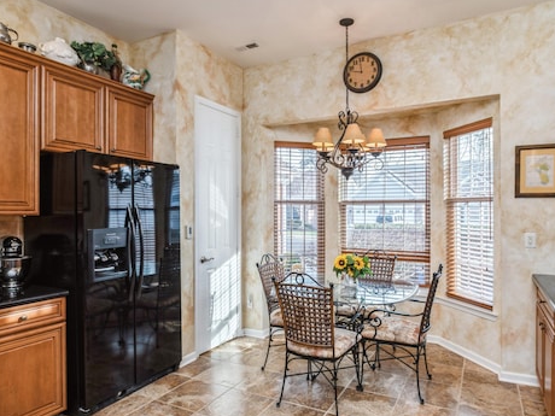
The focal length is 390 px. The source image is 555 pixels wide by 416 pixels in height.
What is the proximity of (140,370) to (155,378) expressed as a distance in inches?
8.6

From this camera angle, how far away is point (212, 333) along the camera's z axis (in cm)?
411

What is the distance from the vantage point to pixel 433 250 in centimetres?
416

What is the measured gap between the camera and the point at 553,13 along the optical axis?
3.01 meters

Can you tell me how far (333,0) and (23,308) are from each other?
10.4 feet

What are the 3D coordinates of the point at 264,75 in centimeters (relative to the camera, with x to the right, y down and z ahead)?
(-14, -152, 447)

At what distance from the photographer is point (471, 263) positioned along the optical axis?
3.73 m

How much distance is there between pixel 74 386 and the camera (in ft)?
9.08

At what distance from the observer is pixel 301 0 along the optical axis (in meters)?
3.13

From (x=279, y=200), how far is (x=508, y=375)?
9.61 feet

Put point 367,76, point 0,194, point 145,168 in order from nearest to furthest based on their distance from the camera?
point 0,194 < point 145,168 < point 367,76

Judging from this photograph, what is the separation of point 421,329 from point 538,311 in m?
0.90

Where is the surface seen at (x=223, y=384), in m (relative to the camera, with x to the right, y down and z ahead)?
(-0.45, 1.50, 3.28)

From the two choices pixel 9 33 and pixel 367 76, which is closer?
pixel 9 33

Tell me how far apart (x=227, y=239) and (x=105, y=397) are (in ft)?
6.27

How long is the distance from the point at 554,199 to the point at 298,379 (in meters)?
2.60

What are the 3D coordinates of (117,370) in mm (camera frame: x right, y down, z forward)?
(-1219, 1251, 2997)

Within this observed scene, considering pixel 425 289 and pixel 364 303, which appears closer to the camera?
pixel 364 303

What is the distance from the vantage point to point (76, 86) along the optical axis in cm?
315

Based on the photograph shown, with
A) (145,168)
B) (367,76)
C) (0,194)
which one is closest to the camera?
(0,194)

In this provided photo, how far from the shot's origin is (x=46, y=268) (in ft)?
9.58

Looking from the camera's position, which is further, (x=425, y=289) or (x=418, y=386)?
(x=425, y=289)

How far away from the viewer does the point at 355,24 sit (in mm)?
3500
